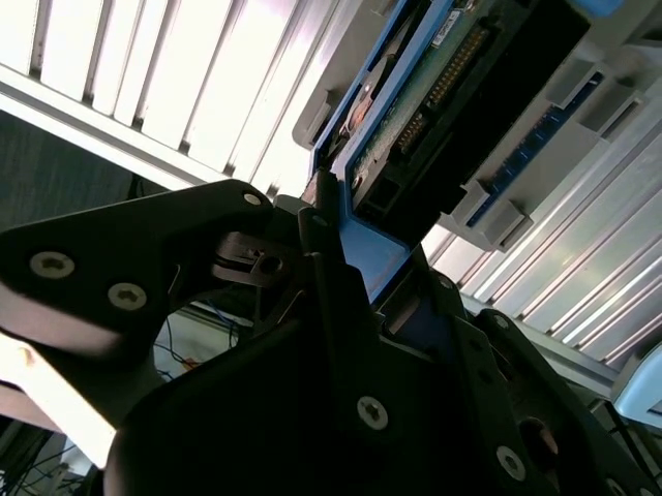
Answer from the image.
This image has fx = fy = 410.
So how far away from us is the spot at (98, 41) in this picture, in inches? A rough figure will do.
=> 12 in
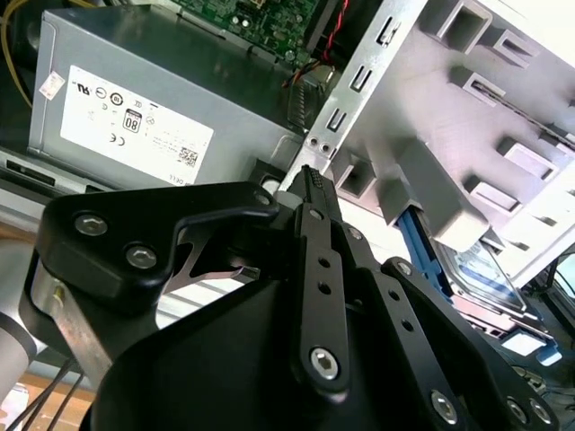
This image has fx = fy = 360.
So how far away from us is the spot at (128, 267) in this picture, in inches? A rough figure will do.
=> 3 in
